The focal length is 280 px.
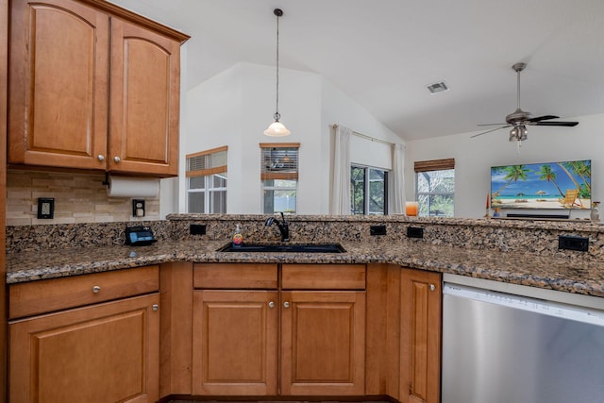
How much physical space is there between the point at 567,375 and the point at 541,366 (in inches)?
3.0

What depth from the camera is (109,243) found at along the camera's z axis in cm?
176

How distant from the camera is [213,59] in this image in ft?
13.7

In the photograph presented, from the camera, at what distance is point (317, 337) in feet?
4.86

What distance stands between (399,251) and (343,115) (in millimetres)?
3386

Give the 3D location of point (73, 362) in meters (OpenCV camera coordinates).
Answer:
(-0.99, 0.70, 1.22)

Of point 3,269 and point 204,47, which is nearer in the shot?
point 3,269

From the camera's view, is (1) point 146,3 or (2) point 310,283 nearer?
(2) point 310,283

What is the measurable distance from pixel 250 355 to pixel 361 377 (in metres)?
0.60

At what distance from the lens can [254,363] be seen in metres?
1.49

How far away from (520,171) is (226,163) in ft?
16.3

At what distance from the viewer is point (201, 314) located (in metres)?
1.49

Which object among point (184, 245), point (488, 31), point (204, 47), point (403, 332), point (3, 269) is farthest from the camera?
point (204, 47)

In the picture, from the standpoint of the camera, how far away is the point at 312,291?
1476 mm

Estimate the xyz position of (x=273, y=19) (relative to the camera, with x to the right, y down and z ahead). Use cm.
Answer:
(-31, -196, 304)

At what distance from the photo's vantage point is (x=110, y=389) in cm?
131

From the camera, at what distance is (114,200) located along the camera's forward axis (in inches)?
72.3

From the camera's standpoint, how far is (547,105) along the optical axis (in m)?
4.27

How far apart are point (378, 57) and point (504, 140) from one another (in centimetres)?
323

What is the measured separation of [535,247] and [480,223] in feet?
0.90

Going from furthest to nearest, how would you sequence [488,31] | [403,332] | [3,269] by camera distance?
1. [488,31]
2. [403,332]
3. [3,269]

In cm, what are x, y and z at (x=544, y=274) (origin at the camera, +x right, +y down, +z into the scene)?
(97, 29, 113)

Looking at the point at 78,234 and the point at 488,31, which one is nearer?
the point at 78,234
